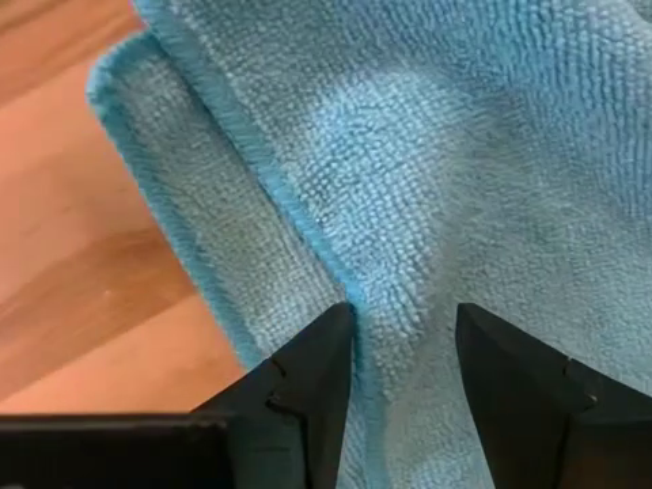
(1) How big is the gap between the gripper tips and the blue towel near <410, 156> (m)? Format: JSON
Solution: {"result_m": 0.041}
